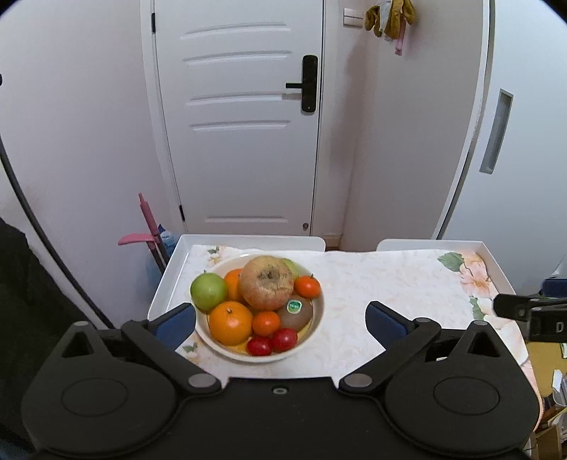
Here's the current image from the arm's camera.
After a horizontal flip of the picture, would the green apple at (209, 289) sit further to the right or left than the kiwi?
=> Right
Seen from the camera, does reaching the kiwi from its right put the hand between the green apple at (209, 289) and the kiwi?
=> No
